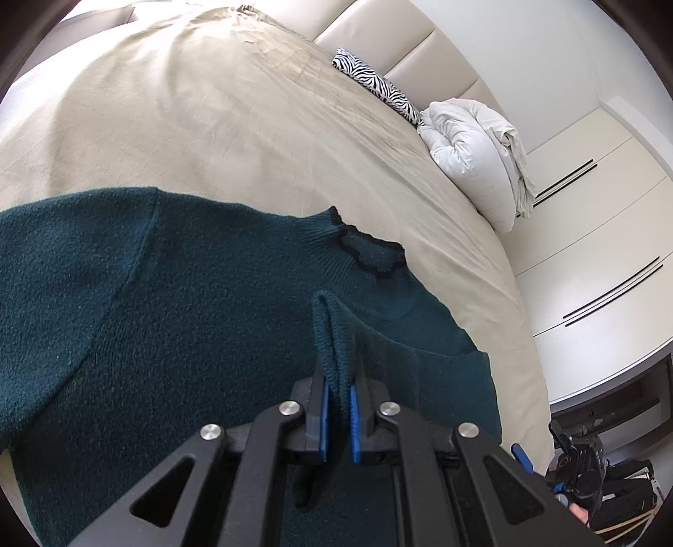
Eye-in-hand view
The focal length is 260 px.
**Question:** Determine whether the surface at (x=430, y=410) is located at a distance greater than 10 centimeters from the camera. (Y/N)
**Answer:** Y

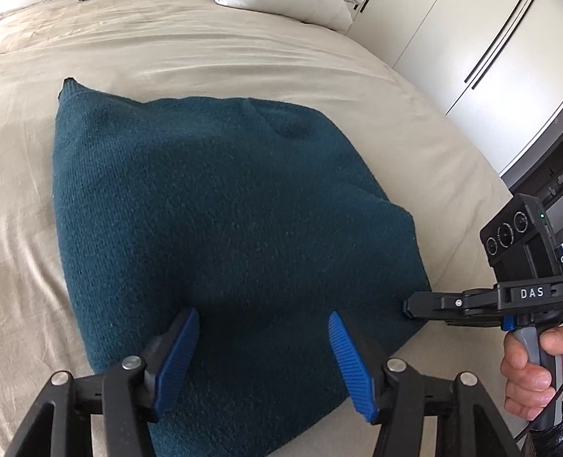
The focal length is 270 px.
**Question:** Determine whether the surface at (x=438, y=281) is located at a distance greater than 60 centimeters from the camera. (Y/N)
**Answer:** N

